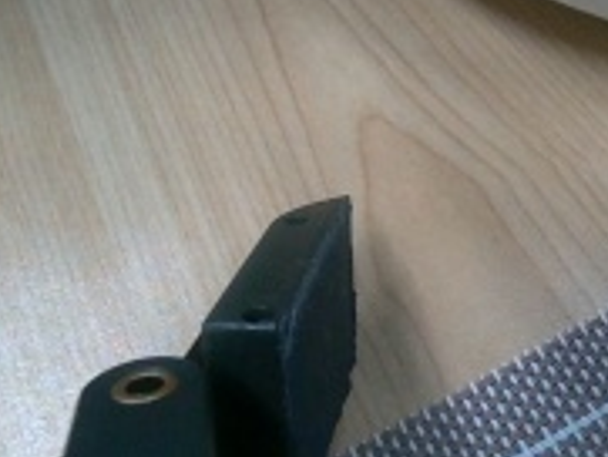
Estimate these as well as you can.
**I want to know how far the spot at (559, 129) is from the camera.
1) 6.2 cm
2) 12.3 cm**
2) 12.3 cm

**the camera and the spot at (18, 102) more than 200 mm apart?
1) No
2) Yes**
1) No

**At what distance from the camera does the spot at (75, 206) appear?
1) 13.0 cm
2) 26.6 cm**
1) 13.0 cm

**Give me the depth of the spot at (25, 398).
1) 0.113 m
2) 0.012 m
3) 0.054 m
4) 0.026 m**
1) 0.113 m

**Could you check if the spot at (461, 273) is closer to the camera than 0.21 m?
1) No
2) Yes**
2) Yes

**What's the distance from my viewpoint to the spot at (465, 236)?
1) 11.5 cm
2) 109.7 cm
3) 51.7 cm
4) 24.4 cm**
1) 11.5 cm

